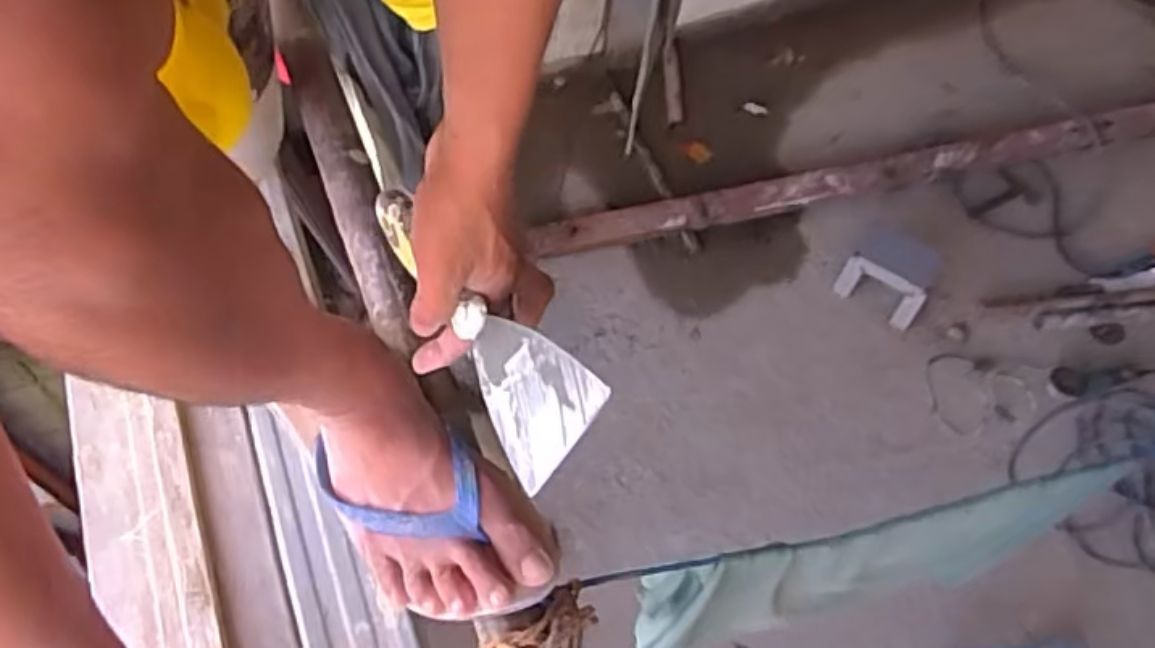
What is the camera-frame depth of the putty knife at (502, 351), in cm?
54.2
